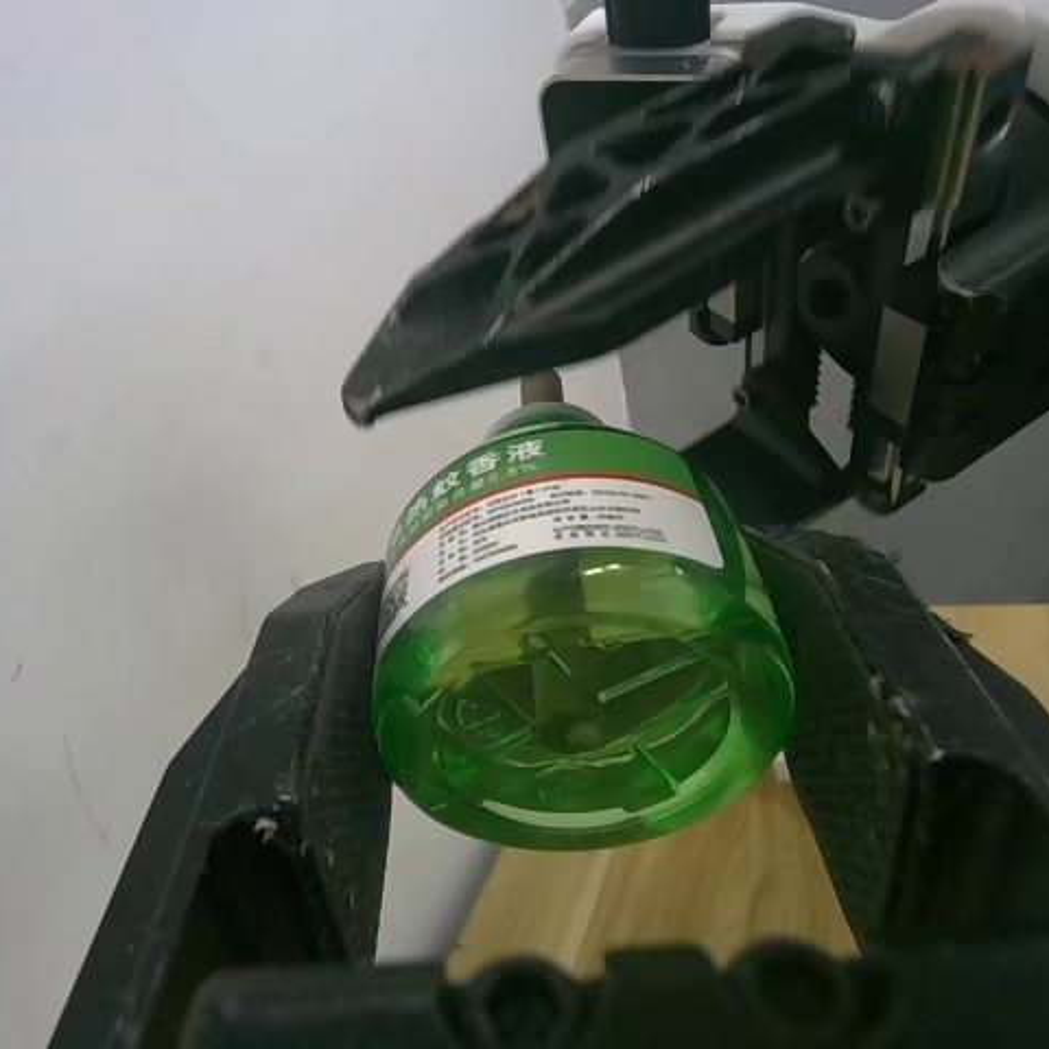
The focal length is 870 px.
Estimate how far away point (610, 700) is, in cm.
8.2
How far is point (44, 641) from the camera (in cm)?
31.7
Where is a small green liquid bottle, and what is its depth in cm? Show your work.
Position in the image: (569, 665)
Opposite edges: (379, 626), (779, 626)
Size in the image = 779 - 379 = 400 px
True size ~ 3.7 cm
Depth = focal length * true size / size in the image = 870 * 3.7 / 400 = 8.0 cm
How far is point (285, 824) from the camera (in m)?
0.062
